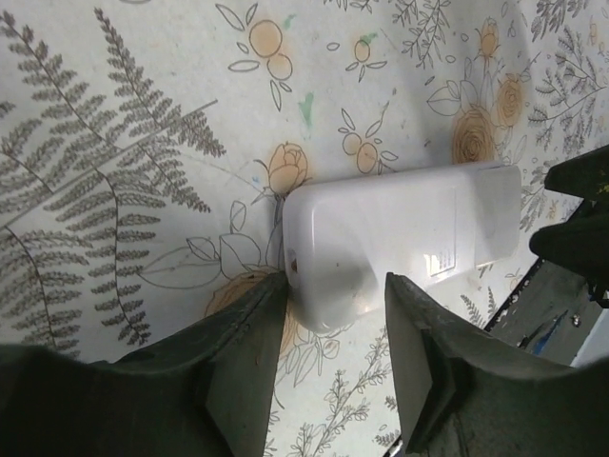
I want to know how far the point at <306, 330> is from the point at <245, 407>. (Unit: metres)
0.078 metres.

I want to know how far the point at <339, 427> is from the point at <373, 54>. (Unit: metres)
0.163 metres.

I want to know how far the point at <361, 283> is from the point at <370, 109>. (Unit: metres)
0.072 metres.

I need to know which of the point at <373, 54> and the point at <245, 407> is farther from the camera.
The point at <373, 54>.

